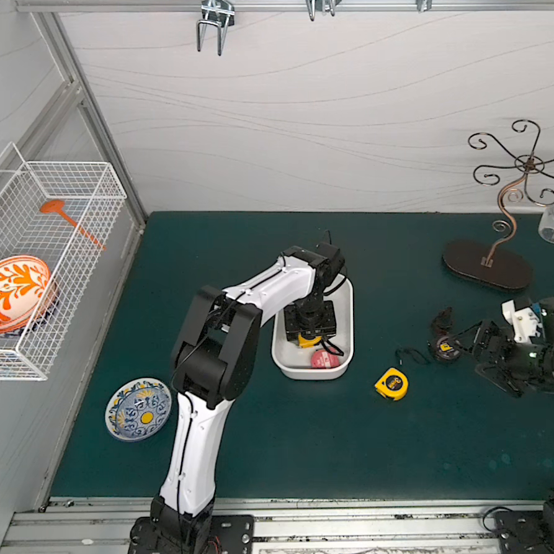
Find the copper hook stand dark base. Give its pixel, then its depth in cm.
(497, 262), 111.0 cm
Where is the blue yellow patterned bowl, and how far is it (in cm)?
(142, 406), 88.4 cm
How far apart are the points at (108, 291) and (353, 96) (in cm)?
74.7
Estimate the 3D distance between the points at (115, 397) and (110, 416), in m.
0.034
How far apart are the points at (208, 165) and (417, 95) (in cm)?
53.5
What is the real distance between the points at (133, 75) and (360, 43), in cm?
47.7
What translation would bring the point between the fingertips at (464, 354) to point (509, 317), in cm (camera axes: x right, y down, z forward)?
6.7, -6.8, -3.1
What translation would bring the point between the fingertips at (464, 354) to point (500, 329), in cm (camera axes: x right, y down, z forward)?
3.4, -5.7, -8.2
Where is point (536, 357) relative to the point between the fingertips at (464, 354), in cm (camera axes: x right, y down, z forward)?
7.0, -2.3, -12.7
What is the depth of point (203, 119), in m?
1.040
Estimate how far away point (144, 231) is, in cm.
120.1
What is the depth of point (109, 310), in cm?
109.4
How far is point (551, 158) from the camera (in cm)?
89.4
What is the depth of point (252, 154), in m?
1.104
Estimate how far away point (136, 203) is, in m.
1.191
